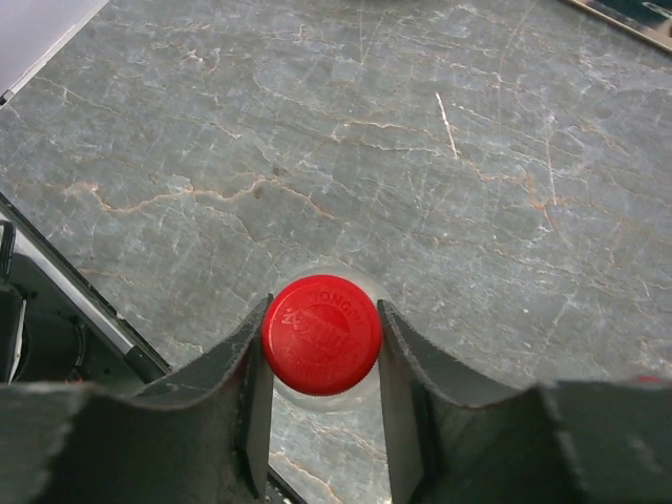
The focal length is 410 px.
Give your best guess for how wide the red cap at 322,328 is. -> 0.033 m
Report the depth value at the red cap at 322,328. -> 0.114 m
